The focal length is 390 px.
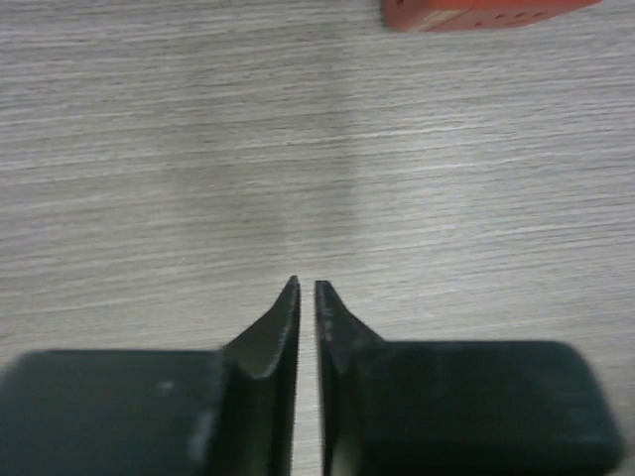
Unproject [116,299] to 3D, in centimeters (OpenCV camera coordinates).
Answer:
(-9.7, 2.9, 18.7)

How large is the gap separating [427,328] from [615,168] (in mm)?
118

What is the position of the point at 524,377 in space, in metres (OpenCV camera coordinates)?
(0.018, 0.012, 0.033)

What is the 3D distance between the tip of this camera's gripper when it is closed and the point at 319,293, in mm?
22

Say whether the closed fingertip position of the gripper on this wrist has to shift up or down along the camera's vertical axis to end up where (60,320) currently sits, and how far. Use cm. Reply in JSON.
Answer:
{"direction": "down", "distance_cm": 2.1}

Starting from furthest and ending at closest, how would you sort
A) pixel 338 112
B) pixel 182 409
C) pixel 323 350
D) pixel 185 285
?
pixel 185 285 → pixel 338 112 → pixel 323 350 → pixel 182 409

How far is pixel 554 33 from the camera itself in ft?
0.527

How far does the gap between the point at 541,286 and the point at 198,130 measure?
18.5 cm

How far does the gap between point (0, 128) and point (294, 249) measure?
131 mm

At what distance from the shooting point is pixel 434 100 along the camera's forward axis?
16.6 cm

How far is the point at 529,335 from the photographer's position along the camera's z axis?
0.211 m

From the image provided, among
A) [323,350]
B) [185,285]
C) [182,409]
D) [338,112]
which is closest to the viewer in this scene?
[182,409]

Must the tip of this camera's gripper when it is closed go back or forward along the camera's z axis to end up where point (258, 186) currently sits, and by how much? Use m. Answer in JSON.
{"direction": "forward", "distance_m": 0.024}

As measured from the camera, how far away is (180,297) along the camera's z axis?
18.9cm

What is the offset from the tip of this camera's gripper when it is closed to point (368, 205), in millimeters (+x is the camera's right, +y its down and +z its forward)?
(26, -34, 31)

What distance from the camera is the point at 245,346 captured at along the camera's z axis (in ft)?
0.275

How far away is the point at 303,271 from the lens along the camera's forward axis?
0.619 feet

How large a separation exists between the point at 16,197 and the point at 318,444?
19.9cm

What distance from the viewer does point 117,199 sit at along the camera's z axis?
0.171m

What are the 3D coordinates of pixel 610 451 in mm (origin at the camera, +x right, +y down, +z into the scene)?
(23, 16, 30)

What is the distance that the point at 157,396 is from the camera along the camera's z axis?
0.032m

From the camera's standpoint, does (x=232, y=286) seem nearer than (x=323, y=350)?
No

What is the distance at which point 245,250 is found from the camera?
18.3 cm

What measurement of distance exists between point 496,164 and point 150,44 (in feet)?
0.511

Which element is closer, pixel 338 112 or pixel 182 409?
pixel 182 409

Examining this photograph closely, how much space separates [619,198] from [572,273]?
0.042 meters
